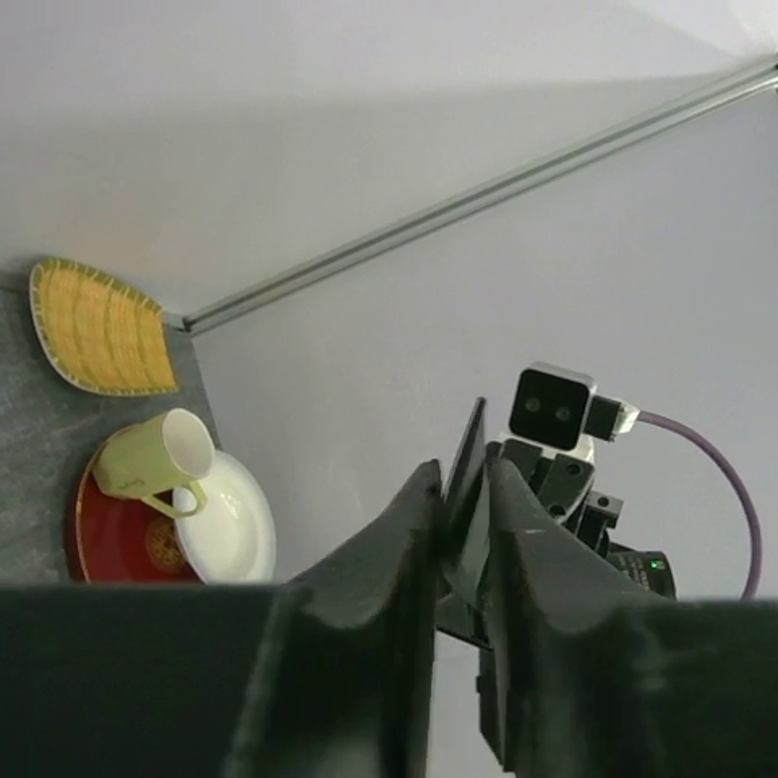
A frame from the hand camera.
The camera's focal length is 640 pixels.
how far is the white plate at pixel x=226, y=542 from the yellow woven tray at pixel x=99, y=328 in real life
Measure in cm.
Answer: 32.3 centimetres
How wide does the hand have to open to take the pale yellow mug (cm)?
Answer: 11.1 centimetres
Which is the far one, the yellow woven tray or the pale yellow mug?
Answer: the yellow woven tray
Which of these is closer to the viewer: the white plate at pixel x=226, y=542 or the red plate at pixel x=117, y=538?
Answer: the red plate
